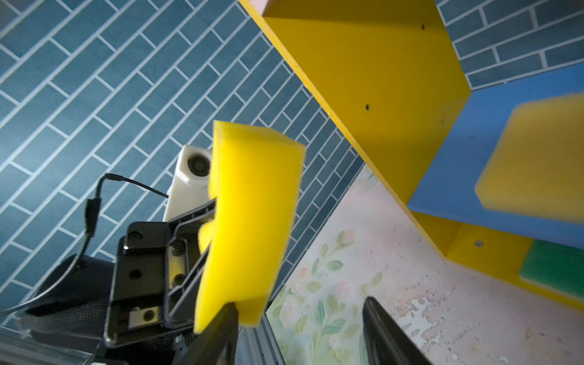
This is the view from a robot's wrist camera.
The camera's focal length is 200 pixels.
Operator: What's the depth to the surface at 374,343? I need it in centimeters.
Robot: 7.8 cm
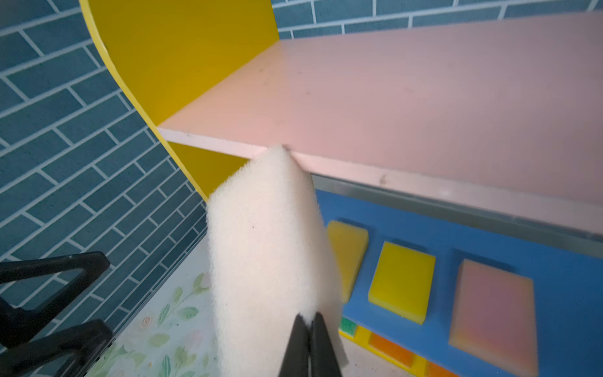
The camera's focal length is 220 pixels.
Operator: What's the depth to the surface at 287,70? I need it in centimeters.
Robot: 22.0 cm
